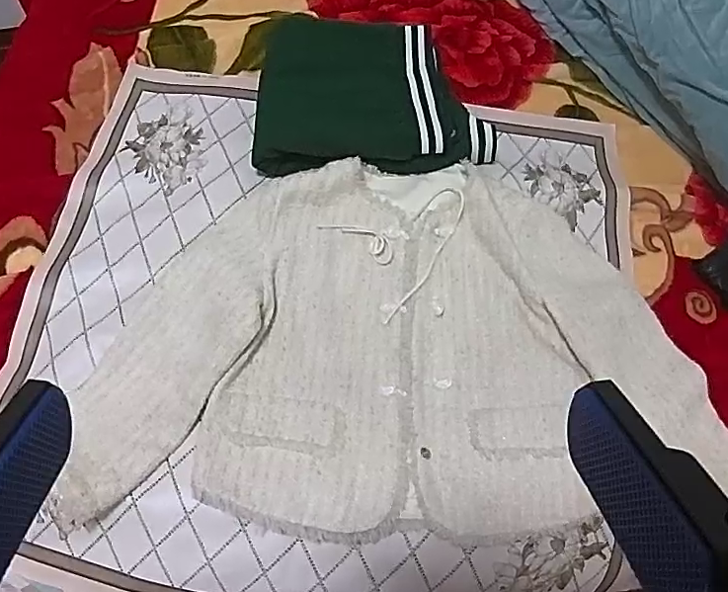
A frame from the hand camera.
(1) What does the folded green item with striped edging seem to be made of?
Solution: Fabric
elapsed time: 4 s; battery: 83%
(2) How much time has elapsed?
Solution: The elapsed time is 4 seconds.
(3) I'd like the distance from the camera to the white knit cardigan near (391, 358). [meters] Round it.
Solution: 0.78
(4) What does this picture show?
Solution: A cream long-sleeved jacket is laid out on a white diamond-patterned mat below a folded green garment with white stripes, with two dark blue gripper fingers at the sides.
